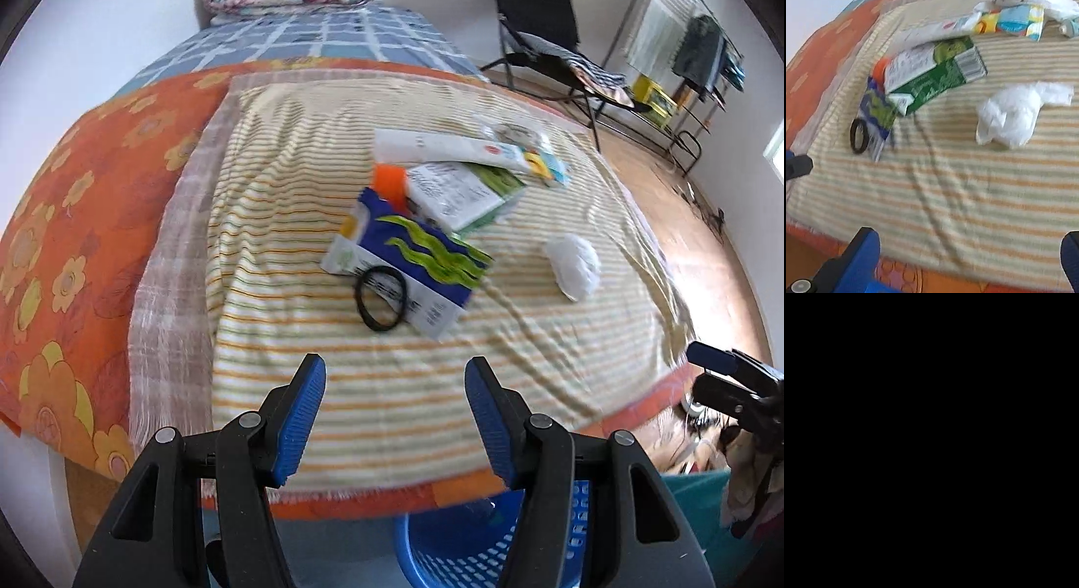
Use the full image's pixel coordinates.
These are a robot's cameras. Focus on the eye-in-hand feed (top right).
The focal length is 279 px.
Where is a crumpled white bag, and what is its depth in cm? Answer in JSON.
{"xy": [1013, 115], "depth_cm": 21.5}
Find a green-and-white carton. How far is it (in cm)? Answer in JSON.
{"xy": [934, 72], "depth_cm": 27.7}
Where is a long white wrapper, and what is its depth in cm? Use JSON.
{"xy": [966, 25], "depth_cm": 26.2}
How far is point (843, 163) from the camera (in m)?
0.315
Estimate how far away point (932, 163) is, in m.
0.259
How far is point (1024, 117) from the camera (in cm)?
21.4
